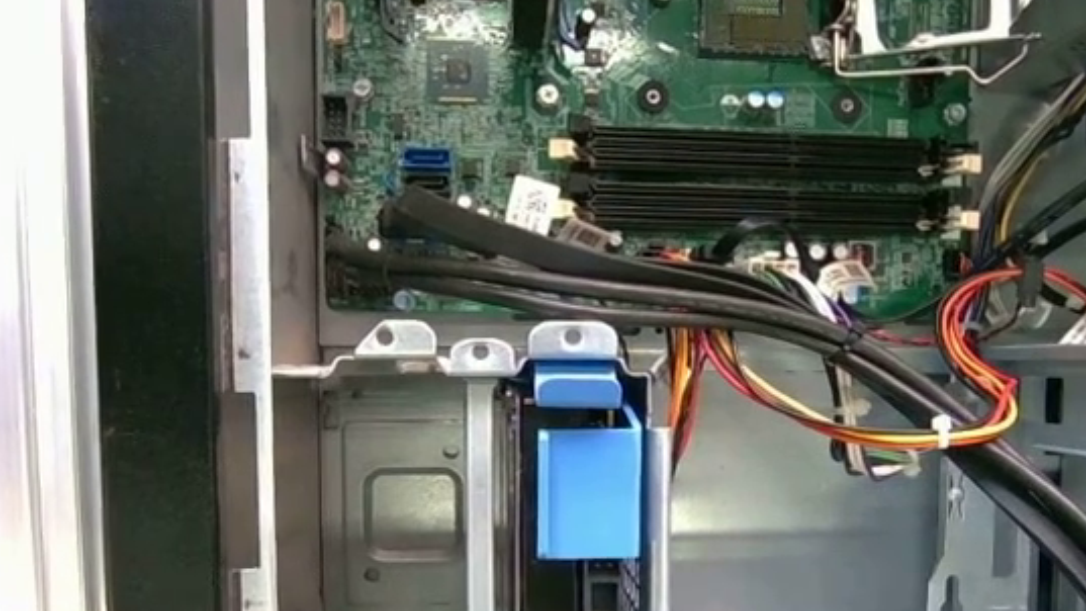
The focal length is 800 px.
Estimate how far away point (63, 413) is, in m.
0.299
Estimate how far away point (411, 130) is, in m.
0.288
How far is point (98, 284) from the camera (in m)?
0.132
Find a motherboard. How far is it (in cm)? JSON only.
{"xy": [625, 77], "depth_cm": 29.5}
